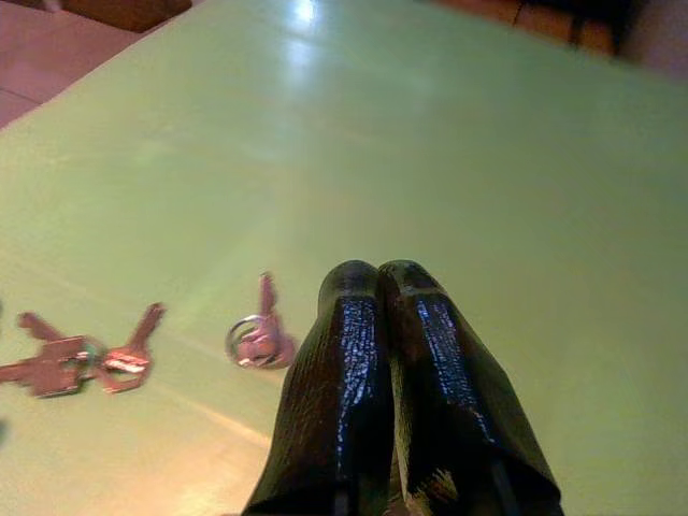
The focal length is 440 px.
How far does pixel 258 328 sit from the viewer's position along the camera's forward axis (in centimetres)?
20.4

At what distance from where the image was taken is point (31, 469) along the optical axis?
16.2 centimetres

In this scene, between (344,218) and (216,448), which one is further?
(344,218)

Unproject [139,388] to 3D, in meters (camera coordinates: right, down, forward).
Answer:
(-0.088, 0.056, 0.183)

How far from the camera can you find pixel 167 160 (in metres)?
0.265

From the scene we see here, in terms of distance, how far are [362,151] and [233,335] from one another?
15.2 cm

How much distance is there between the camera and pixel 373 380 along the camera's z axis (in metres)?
0.063

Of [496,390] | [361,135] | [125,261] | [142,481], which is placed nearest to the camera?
[496,390]

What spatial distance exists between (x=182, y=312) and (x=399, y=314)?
0.157 m

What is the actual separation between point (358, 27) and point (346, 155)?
0.176m

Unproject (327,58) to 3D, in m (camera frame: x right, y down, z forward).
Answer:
(-0.015, -0.164, 0.354)

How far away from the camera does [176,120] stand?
288 mm

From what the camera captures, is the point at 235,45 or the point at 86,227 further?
the point at 235,45

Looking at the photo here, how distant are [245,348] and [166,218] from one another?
9.2 cm

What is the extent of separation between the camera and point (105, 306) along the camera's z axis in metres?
0.203

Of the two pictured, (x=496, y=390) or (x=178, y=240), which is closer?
(x=496, y=390)

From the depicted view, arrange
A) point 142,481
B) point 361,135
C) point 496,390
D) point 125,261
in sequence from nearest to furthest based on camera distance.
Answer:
point 496,390 < point 142,481 < point 125,261 < point 361,135

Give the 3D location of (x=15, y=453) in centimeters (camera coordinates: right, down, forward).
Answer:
(-12.6, 7.4, 16.4)

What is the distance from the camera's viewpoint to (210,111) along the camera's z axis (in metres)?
0.297

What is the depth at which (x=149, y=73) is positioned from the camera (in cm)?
31.5

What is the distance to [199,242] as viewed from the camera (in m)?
0.231

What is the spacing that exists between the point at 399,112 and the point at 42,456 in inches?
11.20

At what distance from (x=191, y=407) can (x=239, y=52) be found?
0.282 m
